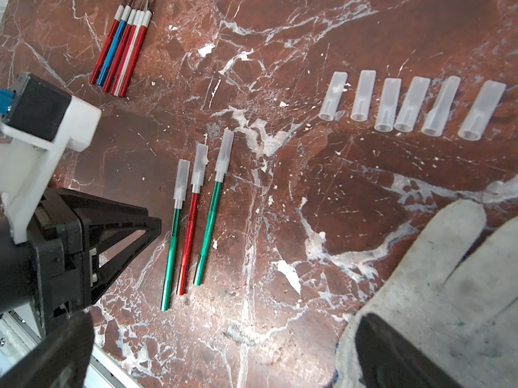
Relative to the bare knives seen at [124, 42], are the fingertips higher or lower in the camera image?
lower
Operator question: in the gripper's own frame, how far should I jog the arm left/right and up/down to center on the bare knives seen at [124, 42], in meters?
left 0.139m / up 0.070m
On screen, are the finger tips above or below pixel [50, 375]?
above
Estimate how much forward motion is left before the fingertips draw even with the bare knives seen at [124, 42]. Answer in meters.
0.344m
